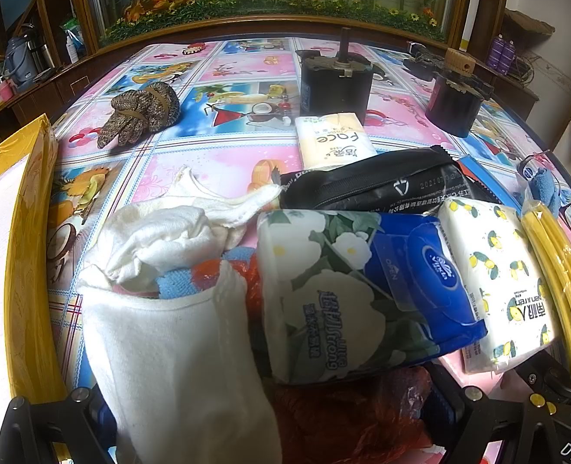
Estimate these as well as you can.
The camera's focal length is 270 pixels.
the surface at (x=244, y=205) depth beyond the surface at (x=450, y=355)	4.0 centimetres.
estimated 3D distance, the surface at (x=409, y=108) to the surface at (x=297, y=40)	34.9 centimetres.
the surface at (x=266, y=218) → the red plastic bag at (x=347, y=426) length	6.9 centimetres.
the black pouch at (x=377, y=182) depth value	12.3 centimetres.
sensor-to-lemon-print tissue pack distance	7.7 centimetres.
